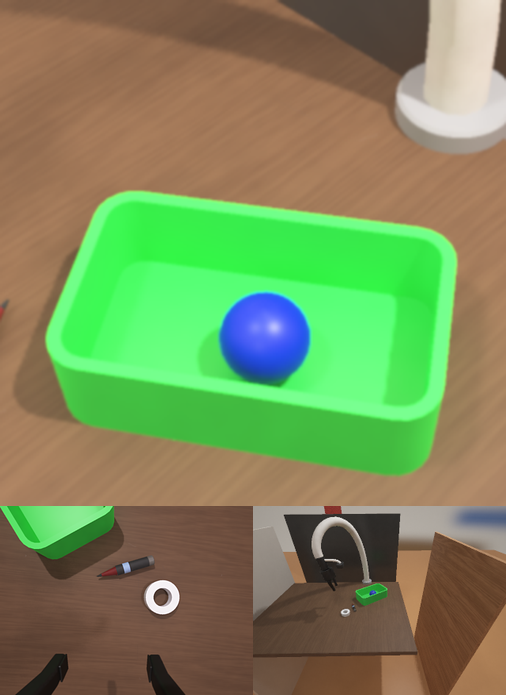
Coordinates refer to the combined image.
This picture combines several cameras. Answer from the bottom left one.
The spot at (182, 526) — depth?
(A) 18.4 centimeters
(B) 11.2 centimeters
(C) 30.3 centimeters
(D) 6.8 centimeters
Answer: C
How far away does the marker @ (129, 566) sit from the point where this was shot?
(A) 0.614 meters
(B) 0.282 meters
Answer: B
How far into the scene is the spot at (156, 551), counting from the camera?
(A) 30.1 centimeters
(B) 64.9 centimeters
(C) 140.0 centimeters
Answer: A
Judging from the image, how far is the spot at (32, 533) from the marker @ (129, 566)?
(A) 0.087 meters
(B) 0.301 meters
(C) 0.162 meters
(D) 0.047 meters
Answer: C
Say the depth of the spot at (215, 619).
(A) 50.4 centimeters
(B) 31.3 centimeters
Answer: B
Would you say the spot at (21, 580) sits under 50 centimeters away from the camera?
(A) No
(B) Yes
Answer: B
